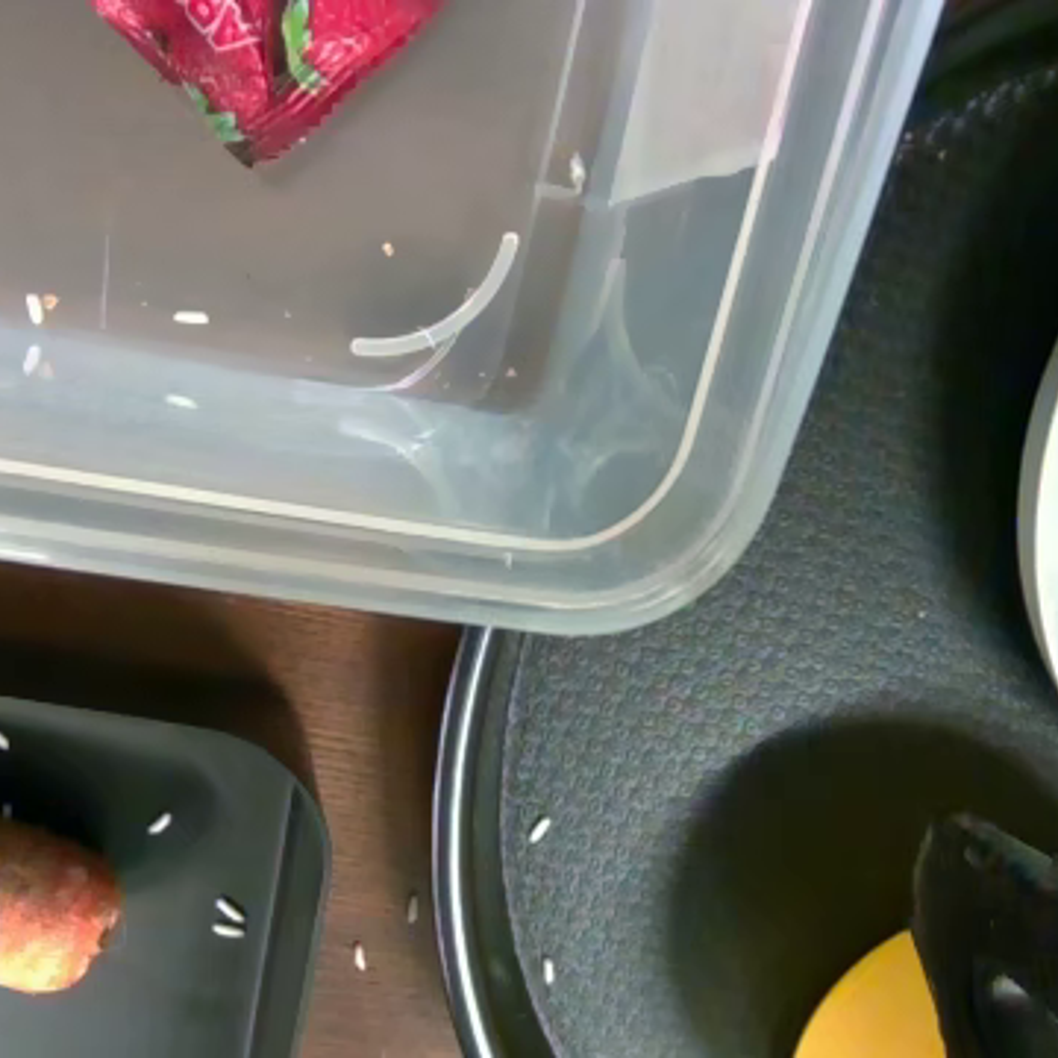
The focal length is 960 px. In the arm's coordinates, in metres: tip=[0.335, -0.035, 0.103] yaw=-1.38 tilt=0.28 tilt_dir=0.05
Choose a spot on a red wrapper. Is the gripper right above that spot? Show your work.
Red wrapper: at (268, 57)
Where the gripper would land: (431, 597)
Offset right in the picture ≈ -0.030 m
Offset up in the picture ≈ 0.102 m
Picture right, in the arm's axes = (cos(yaw), sin(yaw)) = (cos(-1.38), sin(-1.38)) = (0.190, -0.982)
Picture up, in the arm's axes = (-sin(yaw), cos(yaw)) = (0.982, 0.190)
Move = offset right · picture right + offset up · picture up = -0.030 · (0.190, -0.982) + 0.102 · (0.982, 0.190) = (0.094, 0.049) m
New position = tip + move = (0.335, -0.035) + (0.094, 0.049) = (0.429, 0.014) m
Length of the move = √(0.094² + 0.049²) = 0.106 m
Lined up (within 0.02 m)? 0.106 ≥ 0.02, so no
